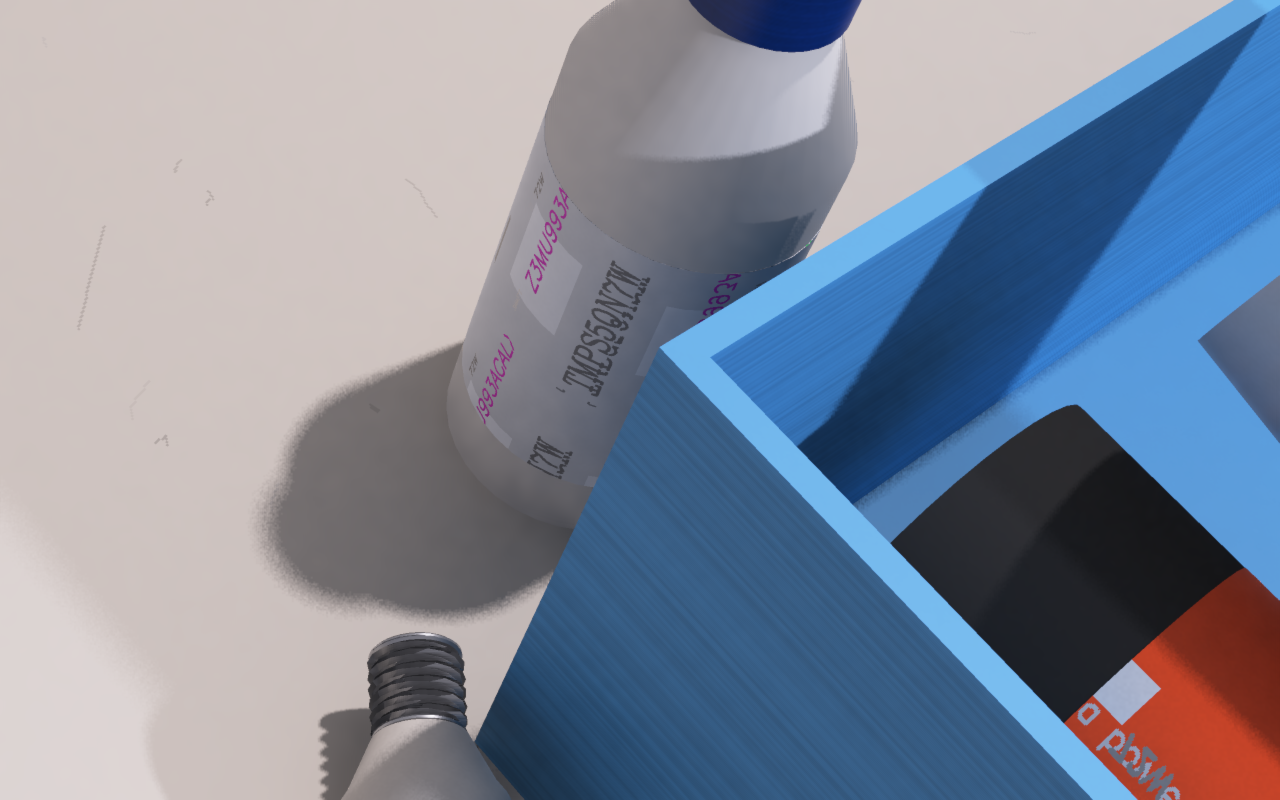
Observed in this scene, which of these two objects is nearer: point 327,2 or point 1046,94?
point 327,2

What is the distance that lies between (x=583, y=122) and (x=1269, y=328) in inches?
4.49

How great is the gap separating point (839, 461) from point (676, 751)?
0.083 metres

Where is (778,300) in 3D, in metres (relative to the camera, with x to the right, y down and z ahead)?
(0.020, -0.014, 0.335)

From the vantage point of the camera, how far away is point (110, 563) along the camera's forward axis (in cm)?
41.8

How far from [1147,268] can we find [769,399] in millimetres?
166

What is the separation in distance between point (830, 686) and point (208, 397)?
0.163 meters

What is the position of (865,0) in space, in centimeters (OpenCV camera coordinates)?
(5.4, -9.7, 56.2)

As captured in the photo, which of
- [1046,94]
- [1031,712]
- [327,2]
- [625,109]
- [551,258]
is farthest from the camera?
[1046,94]

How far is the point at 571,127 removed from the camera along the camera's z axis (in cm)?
38.2

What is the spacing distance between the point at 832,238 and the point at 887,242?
0.166 metres

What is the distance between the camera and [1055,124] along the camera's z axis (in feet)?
1.225

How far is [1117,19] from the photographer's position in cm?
58.4

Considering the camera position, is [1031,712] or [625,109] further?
[625,109]

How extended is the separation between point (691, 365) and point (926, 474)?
6.45 inches

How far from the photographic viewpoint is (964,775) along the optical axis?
1.041ft

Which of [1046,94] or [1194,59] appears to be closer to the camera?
[1194,59]

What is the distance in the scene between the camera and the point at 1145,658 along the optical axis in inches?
14.58

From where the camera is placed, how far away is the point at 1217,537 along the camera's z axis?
48.9 cm

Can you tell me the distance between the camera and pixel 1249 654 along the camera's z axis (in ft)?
1.229

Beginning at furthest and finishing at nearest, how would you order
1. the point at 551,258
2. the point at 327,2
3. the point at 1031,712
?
1. the point at 327,2
2. the point at 551,258
3. the point at 1031,712

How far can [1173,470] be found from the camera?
49.7 cm

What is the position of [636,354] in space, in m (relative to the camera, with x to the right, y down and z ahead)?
(-0.001, -0.008, 0.405)
